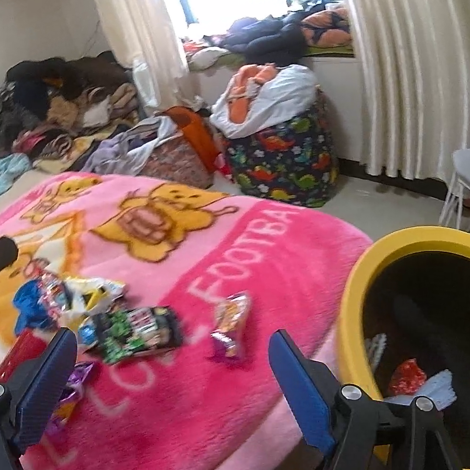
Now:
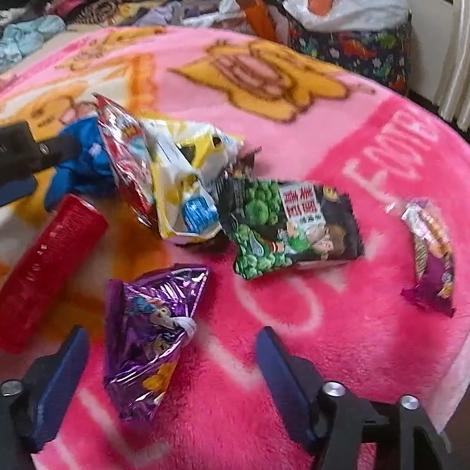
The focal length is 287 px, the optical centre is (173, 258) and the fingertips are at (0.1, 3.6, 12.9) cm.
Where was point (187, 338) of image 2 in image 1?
[77, 393]
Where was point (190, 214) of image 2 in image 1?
[83, 335]
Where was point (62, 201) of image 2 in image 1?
[23, 332]
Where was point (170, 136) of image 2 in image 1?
[80, 289]
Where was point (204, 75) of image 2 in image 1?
[112, 232]
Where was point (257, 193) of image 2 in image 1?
[116, 319]
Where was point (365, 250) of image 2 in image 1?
[189, 338]
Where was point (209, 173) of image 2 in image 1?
[98, 310]
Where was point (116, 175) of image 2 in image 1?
[49, 317]
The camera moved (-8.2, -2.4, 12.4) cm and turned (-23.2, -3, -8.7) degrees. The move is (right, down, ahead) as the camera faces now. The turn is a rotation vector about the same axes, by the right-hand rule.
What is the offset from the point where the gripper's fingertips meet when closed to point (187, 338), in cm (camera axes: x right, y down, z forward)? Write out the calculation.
Same point in image 1: (77, 393)
Lens distortion: too large to triangulate
Depth ≈ 11.4 cm
Right of the camera = (x - centre x) × depth / focal length = (187 - 173) × 11.4 / 287 = 0.6 cm
Down from the camera = (y - centre y) × depth / focal length = (338 - 258) × 11.4 / 287 = 3.2 cm
From the fingertips = (right, down, depth) - fingertips = (0.6, 3.2, 11.4) - (0.1, 3.6, 12.9) = (0.5, -0.4, -1.5) cm
Between the fingers? yes
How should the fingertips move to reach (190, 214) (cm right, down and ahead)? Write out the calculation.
Same point in image 1: (83, 335)
Lens distortion: too large to triangulate
Depth ≈ 14.0 cm
Right of the camera = (x - centre x) × depth / focal length = (190 - 173) × 14.0 / 287 = 0.8 cm
Down from the camera = (y - centre y) × depth / focal length = (214 - 258) × 14.0 / 287 = -2.1 cm
From the fingertips = (right, down, depth) - fingertips = (0.8, -2.1, 14.0) - (0.1, 3.6, 12.9) = (0.7, -5.7, 1.1) cm
Between the fingers? no
